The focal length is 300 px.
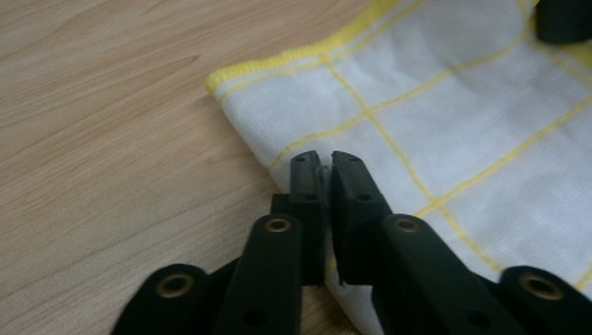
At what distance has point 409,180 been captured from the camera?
4.06 inches

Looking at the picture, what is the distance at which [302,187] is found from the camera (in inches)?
3.15

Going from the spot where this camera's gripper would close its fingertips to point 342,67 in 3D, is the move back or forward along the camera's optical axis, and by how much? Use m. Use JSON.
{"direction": "forward", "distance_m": 0.028}

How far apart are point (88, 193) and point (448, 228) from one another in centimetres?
13.0

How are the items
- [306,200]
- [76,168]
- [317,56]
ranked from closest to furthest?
[306,200], [76,168], [317,56]

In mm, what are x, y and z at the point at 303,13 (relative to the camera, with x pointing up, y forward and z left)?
(88, 172, -5)

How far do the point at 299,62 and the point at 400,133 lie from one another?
5.6cm

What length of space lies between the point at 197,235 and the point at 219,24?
0.12 m

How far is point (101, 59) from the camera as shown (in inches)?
5.80

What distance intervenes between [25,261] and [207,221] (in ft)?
0.20

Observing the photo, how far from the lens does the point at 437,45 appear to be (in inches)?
5.70

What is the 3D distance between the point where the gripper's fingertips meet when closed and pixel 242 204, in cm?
3.2

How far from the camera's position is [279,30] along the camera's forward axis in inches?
6.46

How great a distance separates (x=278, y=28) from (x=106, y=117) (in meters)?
0.10

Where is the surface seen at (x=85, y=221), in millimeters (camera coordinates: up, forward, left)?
(-20, 110, 76)

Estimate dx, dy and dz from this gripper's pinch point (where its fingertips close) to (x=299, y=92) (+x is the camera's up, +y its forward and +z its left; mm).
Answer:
(37, 10, 9)

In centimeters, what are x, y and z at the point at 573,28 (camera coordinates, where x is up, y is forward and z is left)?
(5.0, 10.8, -10.0)

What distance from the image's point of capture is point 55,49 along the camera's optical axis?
0.15 m

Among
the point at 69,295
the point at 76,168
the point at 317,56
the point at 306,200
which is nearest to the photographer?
the point at 306,200

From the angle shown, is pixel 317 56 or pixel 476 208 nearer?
pixel 476 208

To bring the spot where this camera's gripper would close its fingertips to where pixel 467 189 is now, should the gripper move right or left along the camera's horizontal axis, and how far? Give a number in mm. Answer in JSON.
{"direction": "right", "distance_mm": 48}

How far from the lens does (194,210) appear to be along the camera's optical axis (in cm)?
11.4

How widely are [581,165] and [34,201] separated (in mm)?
202

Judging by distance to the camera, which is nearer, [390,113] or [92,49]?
[390,113]

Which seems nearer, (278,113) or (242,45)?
(278,113)

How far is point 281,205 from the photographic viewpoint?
3.28 inches

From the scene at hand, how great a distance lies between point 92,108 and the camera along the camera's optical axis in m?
0.13
